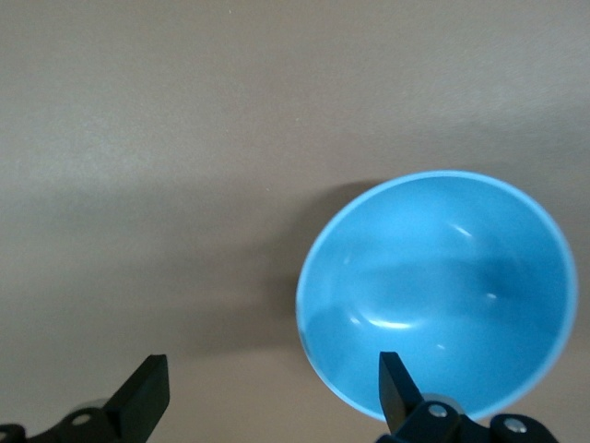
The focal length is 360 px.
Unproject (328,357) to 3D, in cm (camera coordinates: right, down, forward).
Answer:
(1.6, 7.0, 19.0)

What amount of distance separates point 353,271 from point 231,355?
0.10 metres

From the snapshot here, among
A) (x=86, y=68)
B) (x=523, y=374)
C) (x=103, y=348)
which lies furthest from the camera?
(x=103, y=348)

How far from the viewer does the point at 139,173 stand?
0.710 ft

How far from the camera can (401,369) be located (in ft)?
0.43

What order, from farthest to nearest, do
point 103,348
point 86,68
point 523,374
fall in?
1. point 103,348
2. point 86,68
3. point 523,374

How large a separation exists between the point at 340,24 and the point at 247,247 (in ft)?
0.46

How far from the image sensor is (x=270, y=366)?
0.24 meters

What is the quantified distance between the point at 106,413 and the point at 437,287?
18.4 cm

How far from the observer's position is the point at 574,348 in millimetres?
233

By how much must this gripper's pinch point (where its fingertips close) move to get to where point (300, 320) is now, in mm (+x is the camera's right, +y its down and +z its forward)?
(12, -14, 15)

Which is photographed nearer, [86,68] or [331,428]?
[86,68]

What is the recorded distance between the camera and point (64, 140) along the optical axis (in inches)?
8.40

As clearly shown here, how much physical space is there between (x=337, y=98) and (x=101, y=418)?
0.598 feet

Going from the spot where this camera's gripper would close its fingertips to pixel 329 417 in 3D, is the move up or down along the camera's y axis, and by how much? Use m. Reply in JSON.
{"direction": "down", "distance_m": 0.072}

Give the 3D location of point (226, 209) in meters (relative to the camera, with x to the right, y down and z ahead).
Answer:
(-0.044, -0.010, 0.219)

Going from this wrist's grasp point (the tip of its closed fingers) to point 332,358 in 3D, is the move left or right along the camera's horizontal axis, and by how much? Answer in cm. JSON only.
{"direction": "right", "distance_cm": 2.9}

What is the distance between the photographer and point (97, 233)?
22.5 centimetres

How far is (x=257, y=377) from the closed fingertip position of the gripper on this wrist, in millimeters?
91

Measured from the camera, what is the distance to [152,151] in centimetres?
21.3

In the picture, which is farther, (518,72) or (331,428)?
(331,428)

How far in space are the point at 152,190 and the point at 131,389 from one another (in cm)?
12.9

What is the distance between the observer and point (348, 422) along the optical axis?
249 millimetres

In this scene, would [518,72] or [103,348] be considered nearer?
[518,72]

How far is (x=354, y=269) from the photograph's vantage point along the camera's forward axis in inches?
8.51

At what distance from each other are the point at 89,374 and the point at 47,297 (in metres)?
0.06

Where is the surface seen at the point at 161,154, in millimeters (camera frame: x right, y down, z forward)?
(-82, -42, 214)
